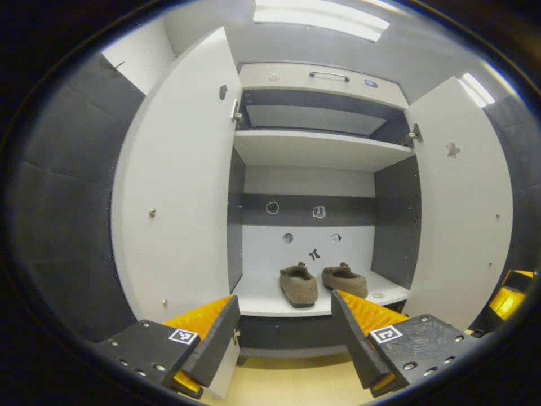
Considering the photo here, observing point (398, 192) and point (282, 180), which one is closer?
point (398, 192)

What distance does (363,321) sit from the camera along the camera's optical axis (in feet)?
0.265

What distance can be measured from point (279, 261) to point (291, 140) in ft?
1.467

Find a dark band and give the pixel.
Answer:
(307, 210)

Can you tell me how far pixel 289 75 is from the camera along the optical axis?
40.0cm

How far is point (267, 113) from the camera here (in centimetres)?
52.4

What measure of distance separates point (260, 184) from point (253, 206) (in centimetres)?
8.9

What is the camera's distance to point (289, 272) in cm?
48.7

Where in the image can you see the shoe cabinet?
(314, 149)

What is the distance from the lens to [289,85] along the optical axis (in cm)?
40.0

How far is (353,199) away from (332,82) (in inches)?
18.09

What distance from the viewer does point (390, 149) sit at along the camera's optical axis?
1.290 ft

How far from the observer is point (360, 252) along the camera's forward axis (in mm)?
584

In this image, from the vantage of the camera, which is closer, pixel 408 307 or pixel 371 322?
pixel 371 322

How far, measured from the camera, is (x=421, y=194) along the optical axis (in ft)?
1.171

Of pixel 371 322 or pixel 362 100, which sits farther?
pixel 362 100

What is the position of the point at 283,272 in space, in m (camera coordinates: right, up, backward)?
(0.038, -0.238, -0.506)

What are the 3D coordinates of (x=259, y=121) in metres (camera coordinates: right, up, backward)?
(-0.042, 0.326, -0.576)

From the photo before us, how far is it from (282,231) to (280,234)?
0.047ft
